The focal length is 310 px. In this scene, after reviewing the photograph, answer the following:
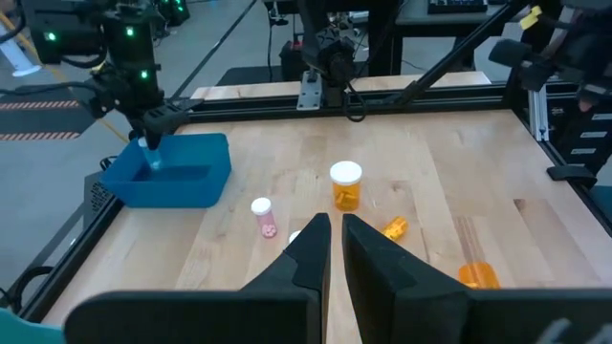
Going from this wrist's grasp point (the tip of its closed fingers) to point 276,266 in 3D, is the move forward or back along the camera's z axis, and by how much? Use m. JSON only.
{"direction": "back", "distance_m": 0.041}

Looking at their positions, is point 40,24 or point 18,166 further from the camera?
point 18,166

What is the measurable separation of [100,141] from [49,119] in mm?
798

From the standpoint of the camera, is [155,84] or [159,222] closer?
[155,84]

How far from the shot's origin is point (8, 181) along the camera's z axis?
2.04m

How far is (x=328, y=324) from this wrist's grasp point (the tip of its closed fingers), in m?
0.28

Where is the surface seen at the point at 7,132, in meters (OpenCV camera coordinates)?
(-2.496, -0.352, 2.542)

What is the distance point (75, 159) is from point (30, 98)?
1528mm

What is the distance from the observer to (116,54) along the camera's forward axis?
1.338 feet

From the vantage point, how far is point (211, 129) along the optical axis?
682mm

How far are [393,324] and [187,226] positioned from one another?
0.47m

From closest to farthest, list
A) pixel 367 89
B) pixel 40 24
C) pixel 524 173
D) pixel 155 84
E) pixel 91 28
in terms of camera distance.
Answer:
pixel 40 24, pixel 91 28, pixel 155 84, pixel 524 173, pixel 367 89

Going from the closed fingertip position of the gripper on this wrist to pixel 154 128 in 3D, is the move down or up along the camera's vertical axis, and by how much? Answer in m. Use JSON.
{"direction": "up", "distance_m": 0.083}

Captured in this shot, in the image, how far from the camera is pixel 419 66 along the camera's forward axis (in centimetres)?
225.9

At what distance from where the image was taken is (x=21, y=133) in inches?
98.59

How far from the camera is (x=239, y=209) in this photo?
0.50 m

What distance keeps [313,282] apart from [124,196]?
0.54 m

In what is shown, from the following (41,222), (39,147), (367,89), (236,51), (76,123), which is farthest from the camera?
(236,51)

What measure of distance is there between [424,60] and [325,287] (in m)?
2.55

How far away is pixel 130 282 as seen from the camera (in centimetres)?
41.7

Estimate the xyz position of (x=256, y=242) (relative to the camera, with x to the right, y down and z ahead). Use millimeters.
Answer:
(-74, 97, 445)

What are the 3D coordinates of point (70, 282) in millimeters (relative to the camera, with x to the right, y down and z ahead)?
(-331, 150, 426)

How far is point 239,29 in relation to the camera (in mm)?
3883

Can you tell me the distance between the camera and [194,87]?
9.109 feet

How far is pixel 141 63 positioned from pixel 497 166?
22.29 inches

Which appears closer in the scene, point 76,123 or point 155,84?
point 155,84

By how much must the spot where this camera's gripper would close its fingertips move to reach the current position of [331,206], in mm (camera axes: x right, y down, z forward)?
(25, 31, 371)
